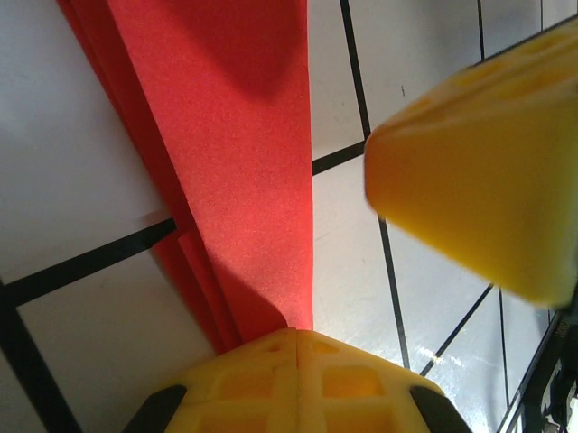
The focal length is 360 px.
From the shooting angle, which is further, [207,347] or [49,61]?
[207,347]

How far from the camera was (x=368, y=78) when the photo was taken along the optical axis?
11.2 centimetres

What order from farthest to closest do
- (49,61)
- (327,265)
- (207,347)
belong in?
(327,265), (207,347), (49,61)

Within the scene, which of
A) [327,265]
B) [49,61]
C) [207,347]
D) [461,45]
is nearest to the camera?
[49,61]

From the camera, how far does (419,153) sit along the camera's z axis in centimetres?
6.2

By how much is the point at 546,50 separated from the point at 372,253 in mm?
72

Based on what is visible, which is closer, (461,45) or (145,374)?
(145,374)

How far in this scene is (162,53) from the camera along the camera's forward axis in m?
0.065

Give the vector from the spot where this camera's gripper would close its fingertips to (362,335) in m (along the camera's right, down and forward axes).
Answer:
(0.024, 0.005, 0.025)

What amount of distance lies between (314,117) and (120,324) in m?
0.069

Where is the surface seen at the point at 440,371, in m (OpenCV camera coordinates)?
(0.069, 0.069, 0.160)

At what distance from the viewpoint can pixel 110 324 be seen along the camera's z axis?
0.217ft

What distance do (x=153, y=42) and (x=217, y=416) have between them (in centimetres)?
6.6

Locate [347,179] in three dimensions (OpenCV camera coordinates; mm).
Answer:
(18, -12, 108)

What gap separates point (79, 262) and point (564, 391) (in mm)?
370

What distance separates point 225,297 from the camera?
0.078 m

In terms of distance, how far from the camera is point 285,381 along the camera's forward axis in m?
0.066

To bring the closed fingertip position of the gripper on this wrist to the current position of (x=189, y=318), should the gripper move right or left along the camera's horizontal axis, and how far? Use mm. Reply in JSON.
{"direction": "left", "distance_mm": 23}

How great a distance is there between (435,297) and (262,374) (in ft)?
0.349

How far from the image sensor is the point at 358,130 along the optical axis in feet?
0.361

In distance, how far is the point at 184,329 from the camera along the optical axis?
0.250 ft

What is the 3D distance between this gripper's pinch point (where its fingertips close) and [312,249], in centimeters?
2.7

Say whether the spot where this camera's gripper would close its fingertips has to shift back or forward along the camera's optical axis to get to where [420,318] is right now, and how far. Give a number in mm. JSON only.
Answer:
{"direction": "forward", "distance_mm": 51}

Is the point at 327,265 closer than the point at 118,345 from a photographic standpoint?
No

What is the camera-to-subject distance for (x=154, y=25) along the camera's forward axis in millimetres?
63

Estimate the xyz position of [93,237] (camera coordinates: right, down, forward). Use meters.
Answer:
(-0.035, 0.003, 0.063)

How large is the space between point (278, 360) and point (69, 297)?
0.041m
